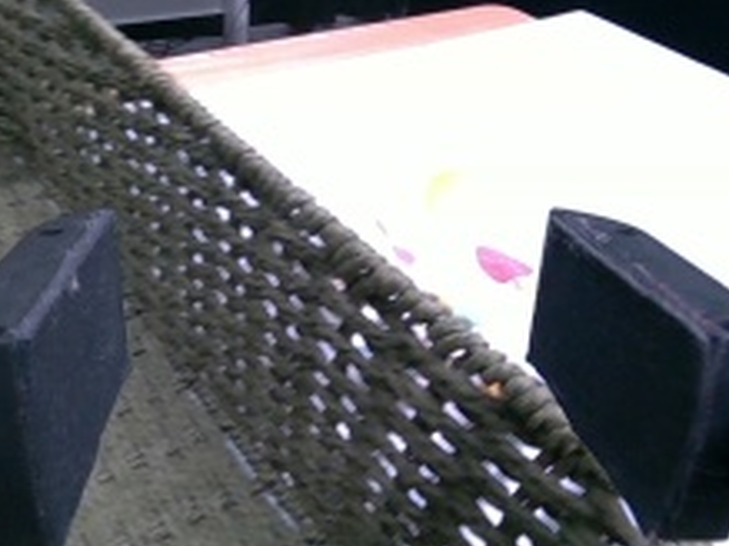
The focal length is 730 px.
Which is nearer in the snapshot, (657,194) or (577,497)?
(577,497)

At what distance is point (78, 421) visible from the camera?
8.7cm

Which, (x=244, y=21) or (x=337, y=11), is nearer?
(x=244, y=21)

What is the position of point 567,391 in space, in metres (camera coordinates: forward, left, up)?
(0.107, -0.029, -0.017)

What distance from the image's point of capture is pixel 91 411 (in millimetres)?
92

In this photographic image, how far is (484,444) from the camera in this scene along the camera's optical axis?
146 millimetres

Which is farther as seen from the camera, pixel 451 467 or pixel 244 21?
pixel 244 21

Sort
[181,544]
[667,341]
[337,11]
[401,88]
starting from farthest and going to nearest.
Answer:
[337,11], [401,88], [181,544], [667,341]

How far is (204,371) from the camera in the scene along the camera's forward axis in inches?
10.15

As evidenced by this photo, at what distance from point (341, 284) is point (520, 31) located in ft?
1.83

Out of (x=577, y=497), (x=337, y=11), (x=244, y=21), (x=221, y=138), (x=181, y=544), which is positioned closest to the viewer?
(x=577, y=497)

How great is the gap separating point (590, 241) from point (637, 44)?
0.65m

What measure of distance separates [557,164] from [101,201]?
0.29 metres

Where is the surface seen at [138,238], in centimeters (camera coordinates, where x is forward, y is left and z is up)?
(27.1, 8.7, 1.3)

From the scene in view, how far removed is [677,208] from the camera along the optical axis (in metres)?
0.45

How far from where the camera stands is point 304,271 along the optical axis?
0.593 feet

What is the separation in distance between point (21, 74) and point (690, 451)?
1.108 feet

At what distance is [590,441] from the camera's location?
10.2 cm

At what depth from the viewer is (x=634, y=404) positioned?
0.09 meters

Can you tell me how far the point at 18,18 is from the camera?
0.31m

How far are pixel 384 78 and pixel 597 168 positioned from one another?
167mm

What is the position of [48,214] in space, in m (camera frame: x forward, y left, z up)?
(0.338, 0.153, 0.028)

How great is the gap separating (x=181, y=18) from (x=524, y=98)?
1502mm
